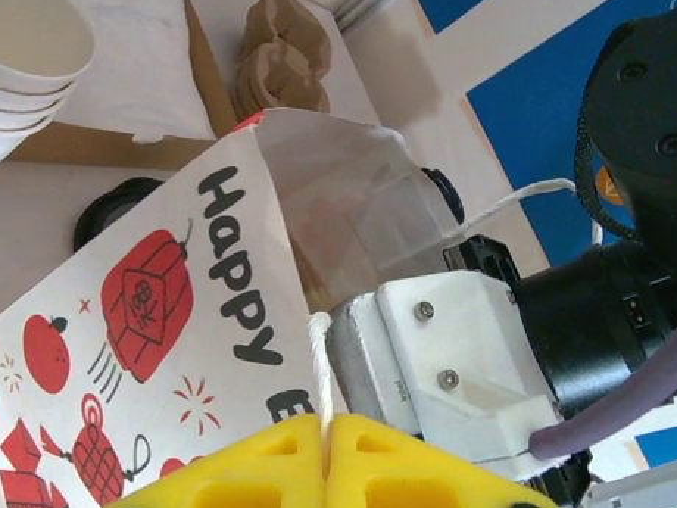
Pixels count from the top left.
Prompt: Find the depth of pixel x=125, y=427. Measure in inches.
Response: 8.1 inches

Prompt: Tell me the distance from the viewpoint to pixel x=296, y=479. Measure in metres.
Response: 0.072 metres

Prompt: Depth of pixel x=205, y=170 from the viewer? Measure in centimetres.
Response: 17.9 centimetres

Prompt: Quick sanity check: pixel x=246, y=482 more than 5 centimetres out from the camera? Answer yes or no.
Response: Yes

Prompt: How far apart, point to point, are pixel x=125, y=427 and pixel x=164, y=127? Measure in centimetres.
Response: 35.1 centimetres

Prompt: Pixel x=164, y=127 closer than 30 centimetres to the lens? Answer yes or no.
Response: No

